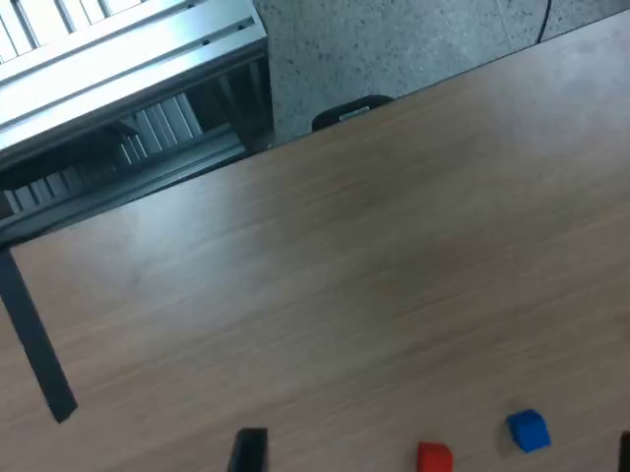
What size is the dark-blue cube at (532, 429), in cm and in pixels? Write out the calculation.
True size ≈ 3.1 cm
Opposite edges: (512, 436), (545, 425)
Apparent size = √((545 − 512)² + (436 − 425)²) = 35 px
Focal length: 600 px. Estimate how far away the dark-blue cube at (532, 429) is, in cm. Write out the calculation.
Distance from the camera = focal length × true size ÷ apparent size = 600 × 3.1 ÷ 35 = 53.1 cm
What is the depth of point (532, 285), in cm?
55.0
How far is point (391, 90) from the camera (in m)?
1.26
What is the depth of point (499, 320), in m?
0.55
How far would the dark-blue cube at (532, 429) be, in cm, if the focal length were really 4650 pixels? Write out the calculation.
Distance from the camera = focal length × true size ÷ apparent size = 4650 × 3.1 ÷ 35 = 411.9 cm
